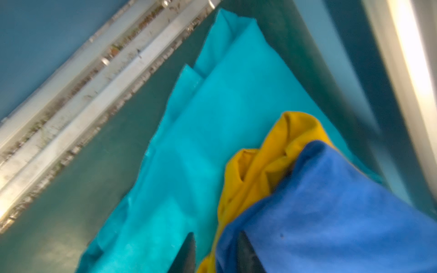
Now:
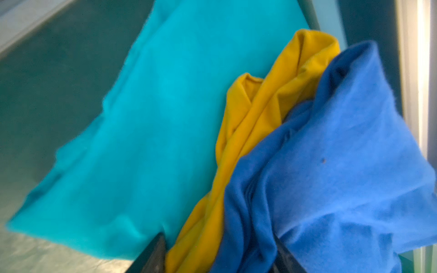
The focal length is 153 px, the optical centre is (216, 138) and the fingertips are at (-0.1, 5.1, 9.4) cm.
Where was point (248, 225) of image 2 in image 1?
out of view
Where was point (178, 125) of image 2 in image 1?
[195, 194]
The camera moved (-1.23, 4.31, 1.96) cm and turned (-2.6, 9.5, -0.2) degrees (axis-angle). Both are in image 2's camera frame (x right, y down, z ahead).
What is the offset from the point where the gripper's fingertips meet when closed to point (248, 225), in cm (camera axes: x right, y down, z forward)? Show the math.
Match in image 1: out of view, so can't triangulate
Depth by eye ≈ 8.2 cm
Right of the camera ≈ 1.7 cm
Down from the camera ≈ 4.3 cm
Offset = (right, down, depth) - fingertips = (1.7, 4.3, 8.2) - (-0.1, 5.1, 9.4) = (1.8, -0.8, -1.2) cm
Would closing now pinch that exact spot? maybe
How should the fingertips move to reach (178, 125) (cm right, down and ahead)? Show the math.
Match in image 1: (195, 194)
Lens distortion: small, but non-square pixels can throw off triangulation
Depth by eye ≈ 9.8 cm
Right of the camera = (x - centre x) × depth / focal length = (178 - 216) × 9.8 / 153 = -2.4 cm
Down from the camera = (y - centre y) × depth / focal length = (125 - 138) × 9.8 / 153 = -0.8 cm
Offset = (right, down, depth) - fingertips = (-2.4, -0.8, 9.8) - (-0.1, 5.1, 9.4) = (-2.3, -5.9, 0.4) cm
Would closing now pinch that exact spot? no
